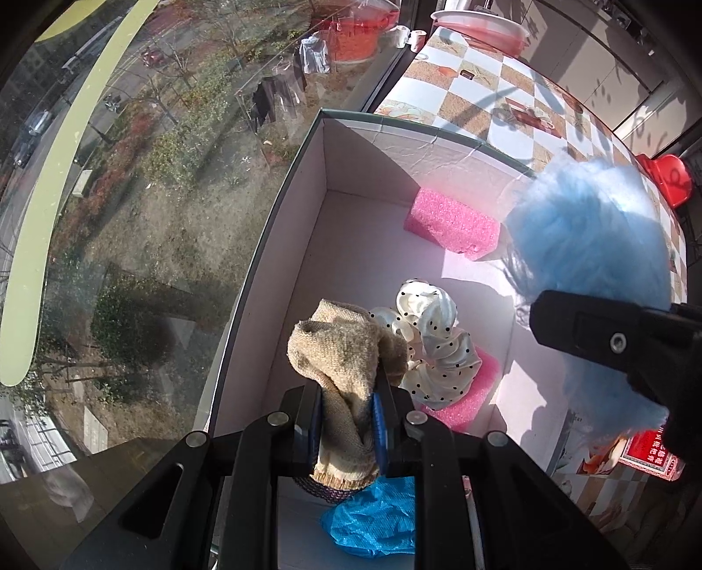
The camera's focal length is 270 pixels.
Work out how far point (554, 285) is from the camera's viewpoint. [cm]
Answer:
Close to 6.5 centimeters.
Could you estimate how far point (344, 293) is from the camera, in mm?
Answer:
Maybe 217 millimeters.
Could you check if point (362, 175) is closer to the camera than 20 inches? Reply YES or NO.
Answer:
YES
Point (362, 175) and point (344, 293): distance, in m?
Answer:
I get 0.097 meters.
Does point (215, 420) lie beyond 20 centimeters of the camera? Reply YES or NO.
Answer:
NO
